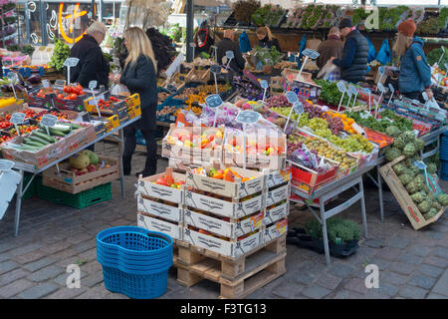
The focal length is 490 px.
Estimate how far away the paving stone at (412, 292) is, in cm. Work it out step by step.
Opposite edges: (399, 292), (427, 293)
True size ≈ 23.3 cm
Apparent size = √((427 − 399)² + (293 − 292)²) = 28 px
Distance = focal length × true size ÷ apparent size = 490 × 23.3 ÷ 28 = 407.8 cm
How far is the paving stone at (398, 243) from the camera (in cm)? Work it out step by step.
Opposite edges: (387, 241), (409, 245)
True size ≈ 22.7 cm
Apparent size = √((409 − 387)² + (245 − 241)²) = 22 px
Distance = focal length × true size ÷ apparent size = 490 × 22.7 ÷ 22 = 505.6 cm
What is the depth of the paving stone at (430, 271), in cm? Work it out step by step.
Opposite edges: (419, 268), (442, 274)
True size ≈ 21.8 cm
Apparent size = √((442 − 419)² + (274 − 268)²) = 24 px
Distance = focal length × true size ÷ apparent size = 490 × 21.8 ÷ 24 = 445.1 cm
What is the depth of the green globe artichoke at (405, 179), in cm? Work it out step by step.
Opposite edges: (401, 182), (412, 176)
True size ≈ 14.1 cm
Apparent size = √((412 − 401)² + (182 − 176)²) = 13 px
Distance = focal length × true size ÷ apparent size = 490 × 14.1 ÷ 13 = 531.5 cm
